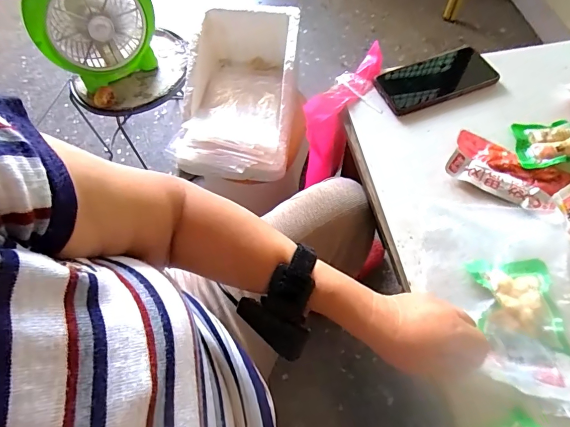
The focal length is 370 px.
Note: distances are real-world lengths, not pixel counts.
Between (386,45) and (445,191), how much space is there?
97.3cm

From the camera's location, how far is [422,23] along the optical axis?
126.5 centimetres

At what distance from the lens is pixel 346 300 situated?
32.1 cm

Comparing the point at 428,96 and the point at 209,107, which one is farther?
the point at 209,107

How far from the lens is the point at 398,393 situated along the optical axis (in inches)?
31.18

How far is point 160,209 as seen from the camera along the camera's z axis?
0.956 feet

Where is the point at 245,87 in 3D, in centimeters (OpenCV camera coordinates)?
(-8.6, -27.4, 77.3)

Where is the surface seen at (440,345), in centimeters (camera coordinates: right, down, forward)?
(12.4, 10.5, 31.3)

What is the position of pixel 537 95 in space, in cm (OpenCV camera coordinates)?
(34.3, -16.4, 50.6)

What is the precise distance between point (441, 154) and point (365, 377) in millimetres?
537

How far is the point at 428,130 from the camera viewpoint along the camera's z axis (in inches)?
19.50

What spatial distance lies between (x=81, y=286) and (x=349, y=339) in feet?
2.391

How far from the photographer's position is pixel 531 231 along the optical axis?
16.30 inches

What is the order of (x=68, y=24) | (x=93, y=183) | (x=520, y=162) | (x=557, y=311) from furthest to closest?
(x=68, y=24) > (x=520, y=162) > (x=557, y=311) > (x=93, y=183)

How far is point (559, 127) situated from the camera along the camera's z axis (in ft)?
1.537

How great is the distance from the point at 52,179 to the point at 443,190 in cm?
41.1

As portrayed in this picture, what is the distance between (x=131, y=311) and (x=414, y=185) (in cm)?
35.9

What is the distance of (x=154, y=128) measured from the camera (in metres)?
1.126

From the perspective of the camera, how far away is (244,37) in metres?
0.766

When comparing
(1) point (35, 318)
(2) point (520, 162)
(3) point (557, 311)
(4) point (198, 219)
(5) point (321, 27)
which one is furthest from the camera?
(5) point (321, 27)

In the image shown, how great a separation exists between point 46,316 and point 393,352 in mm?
252

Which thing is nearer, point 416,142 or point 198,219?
point 198,219

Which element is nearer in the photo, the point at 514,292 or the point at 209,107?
the point at 514,292
